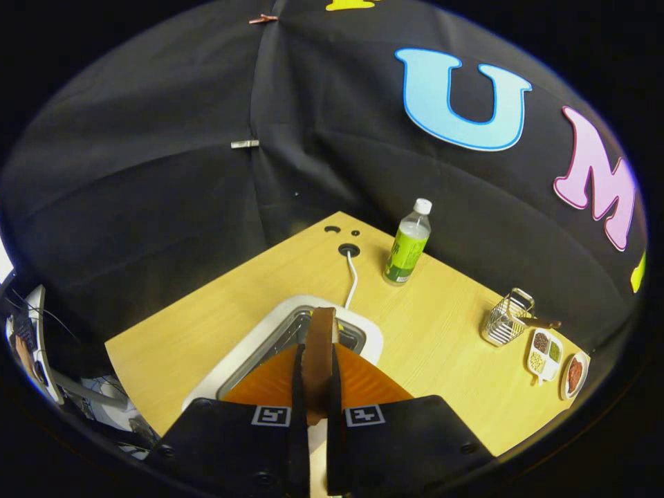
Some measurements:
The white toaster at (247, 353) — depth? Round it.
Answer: About 18 cm.
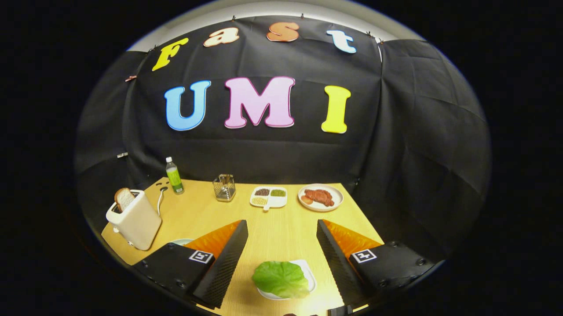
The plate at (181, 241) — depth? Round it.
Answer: About 28 cm.
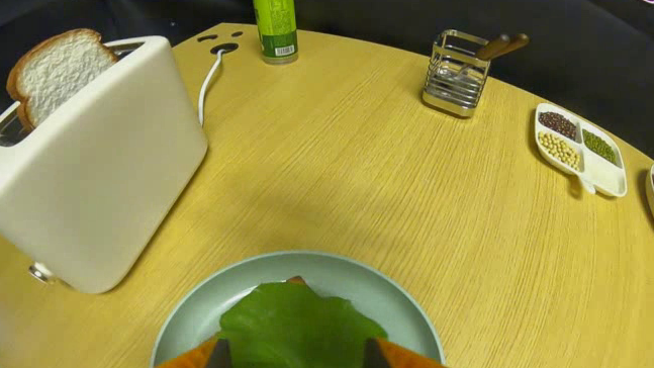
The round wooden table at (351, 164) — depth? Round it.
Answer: About 35 cm.
